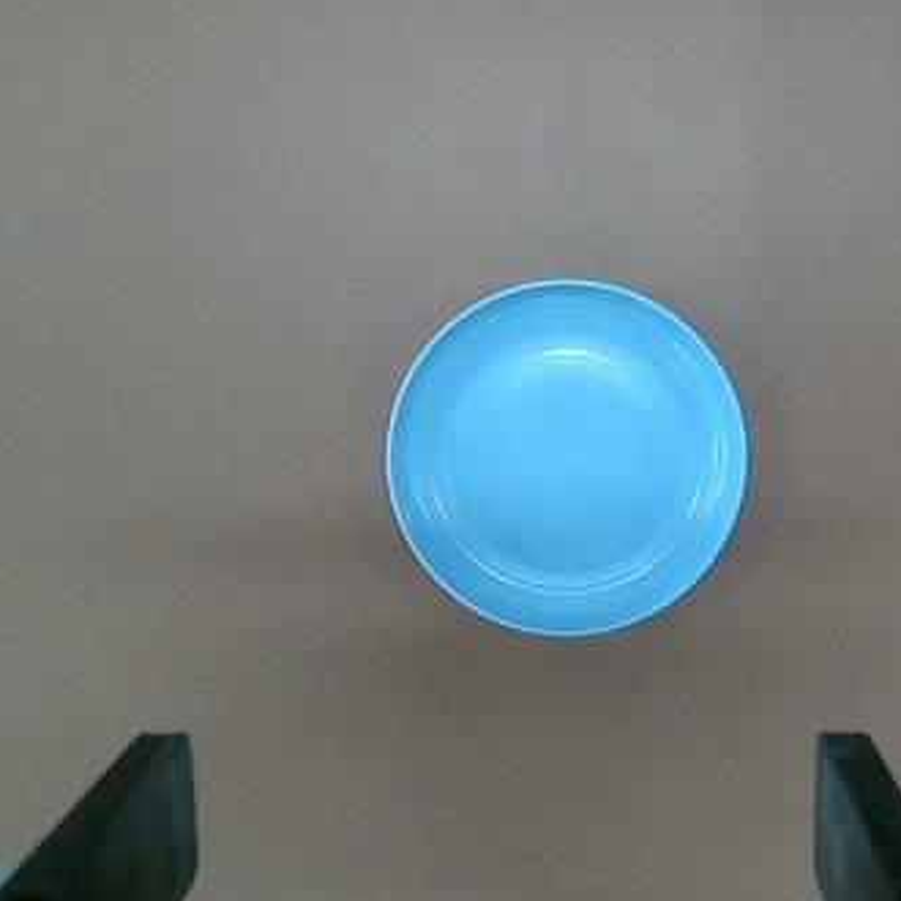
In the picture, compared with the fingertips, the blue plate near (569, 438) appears higher.
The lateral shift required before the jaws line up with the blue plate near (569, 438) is 0.7 centimeters to the right.
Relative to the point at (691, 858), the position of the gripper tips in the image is higher.
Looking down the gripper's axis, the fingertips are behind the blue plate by 43.2 centimeters.
